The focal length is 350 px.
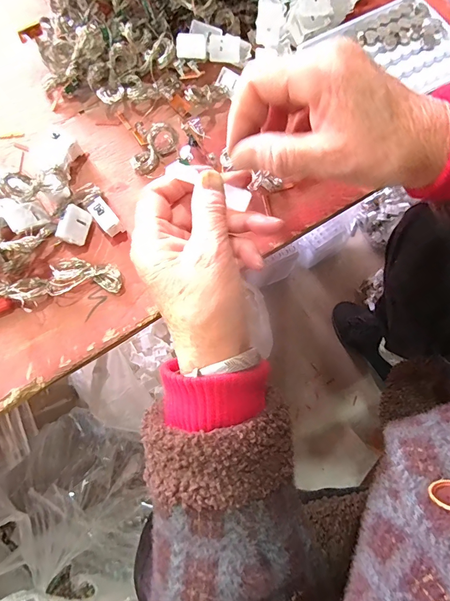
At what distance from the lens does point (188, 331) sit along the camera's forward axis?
0.633 feet

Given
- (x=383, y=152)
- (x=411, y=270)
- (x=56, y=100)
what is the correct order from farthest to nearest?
(x=411, y=270) > (x=56, y=100) > (x=383, y=152)

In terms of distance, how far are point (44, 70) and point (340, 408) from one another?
74.2cm

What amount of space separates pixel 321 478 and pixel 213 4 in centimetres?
77.1

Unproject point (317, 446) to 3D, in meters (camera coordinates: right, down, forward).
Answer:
(0.194, 0.304, 0.737)

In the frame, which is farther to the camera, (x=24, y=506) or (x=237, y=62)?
(x=24, y=506)

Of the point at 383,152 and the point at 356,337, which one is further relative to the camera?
the point at 356,337

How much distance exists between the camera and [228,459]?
188 mm

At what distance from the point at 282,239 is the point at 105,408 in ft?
1.106

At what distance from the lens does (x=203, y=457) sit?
0.188 meters

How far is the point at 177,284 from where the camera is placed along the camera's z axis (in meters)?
0.196

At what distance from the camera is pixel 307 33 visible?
0.994ft

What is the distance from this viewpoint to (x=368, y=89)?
6.93 inches

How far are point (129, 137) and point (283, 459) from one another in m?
0.283

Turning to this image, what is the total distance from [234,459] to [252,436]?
0.049 feet

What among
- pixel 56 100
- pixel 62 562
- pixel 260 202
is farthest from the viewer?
pixel 62 562

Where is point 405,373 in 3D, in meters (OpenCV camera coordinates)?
(0.202, 0.081, 0.393)

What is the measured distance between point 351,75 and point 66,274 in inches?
8.69

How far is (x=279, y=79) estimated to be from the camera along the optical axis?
186 mm

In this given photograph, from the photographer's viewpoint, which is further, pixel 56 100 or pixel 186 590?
pixel 56 100

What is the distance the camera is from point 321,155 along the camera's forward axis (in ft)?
0.626

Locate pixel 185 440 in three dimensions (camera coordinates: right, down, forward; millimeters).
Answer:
(-21, 75, 191)

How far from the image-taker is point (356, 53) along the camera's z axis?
178 millimetres
